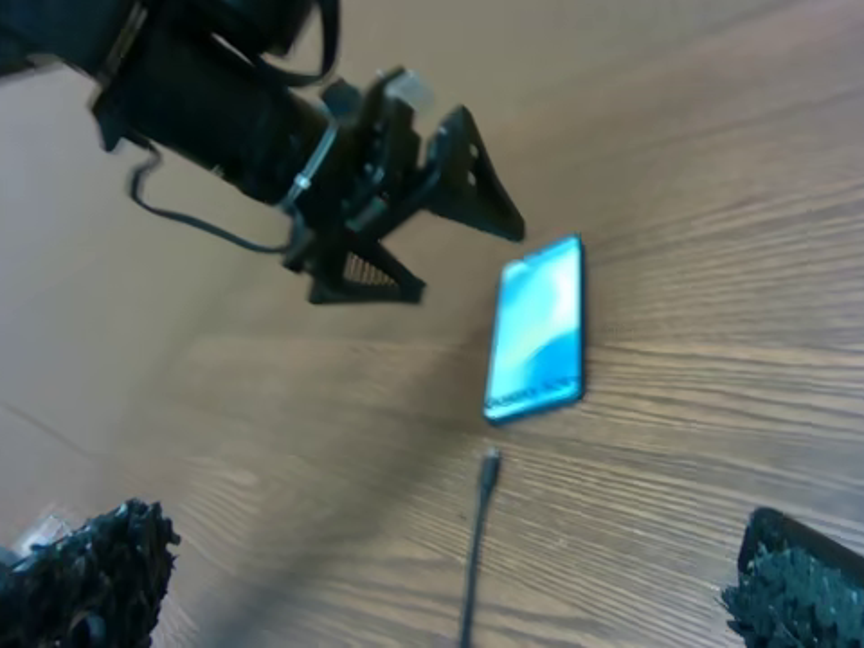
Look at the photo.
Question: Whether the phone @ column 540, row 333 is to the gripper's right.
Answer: yes

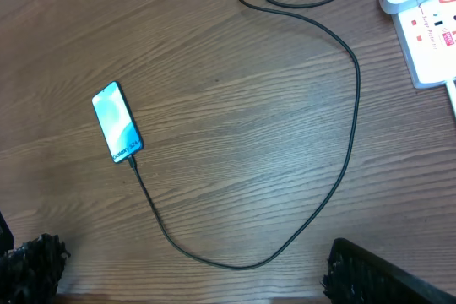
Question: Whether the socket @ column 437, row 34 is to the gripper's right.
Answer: yes

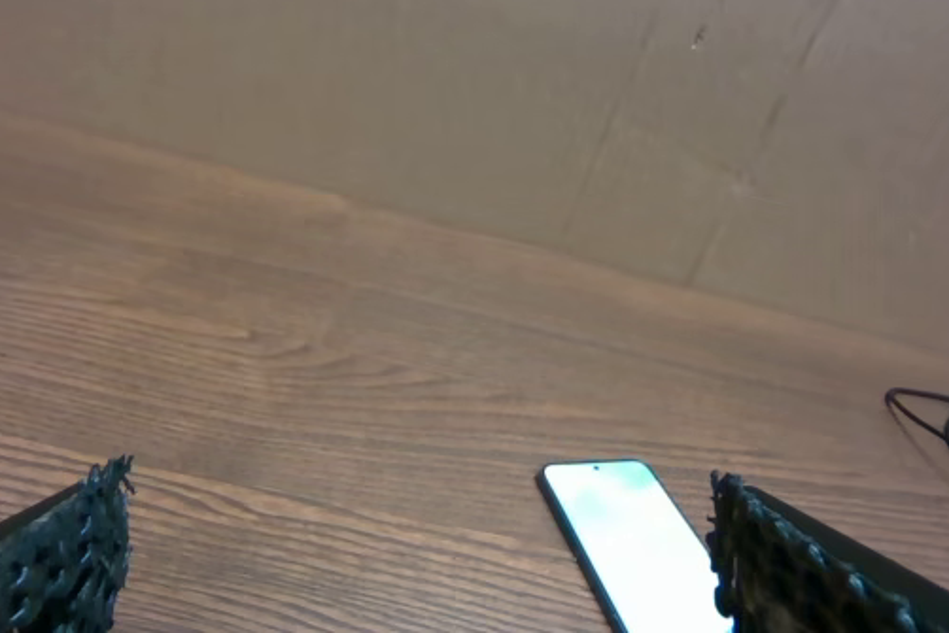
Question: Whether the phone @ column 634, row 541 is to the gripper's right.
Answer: yes

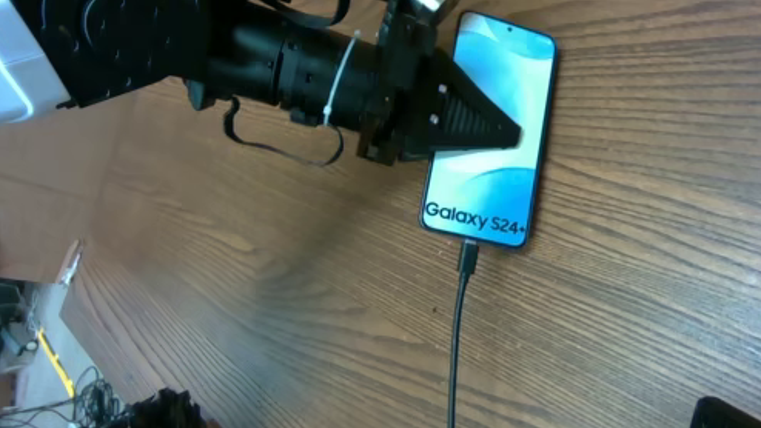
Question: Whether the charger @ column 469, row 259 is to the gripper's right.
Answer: yes

